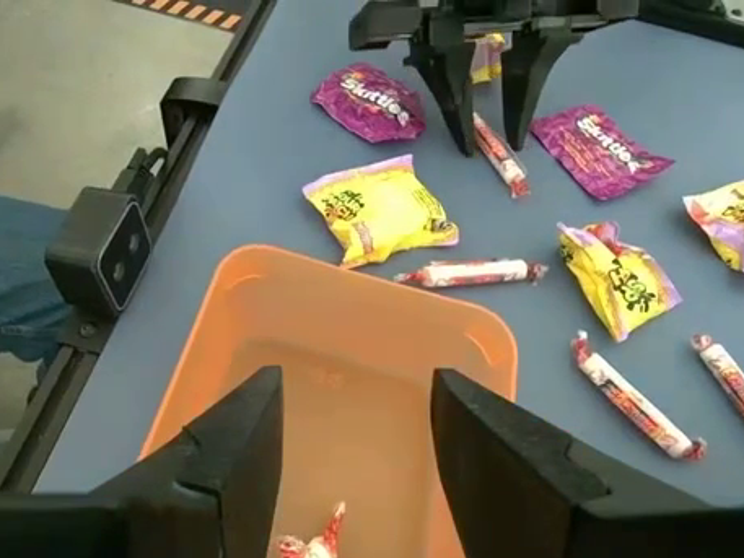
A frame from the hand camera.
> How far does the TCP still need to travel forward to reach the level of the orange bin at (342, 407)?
about 12.6 centimetres
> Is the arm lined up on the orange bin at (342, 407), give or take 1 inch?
no
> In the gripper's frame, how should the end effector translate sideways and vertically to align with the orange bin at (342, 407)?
right by 0.2 centimetres, then down by 8.6 centimetres
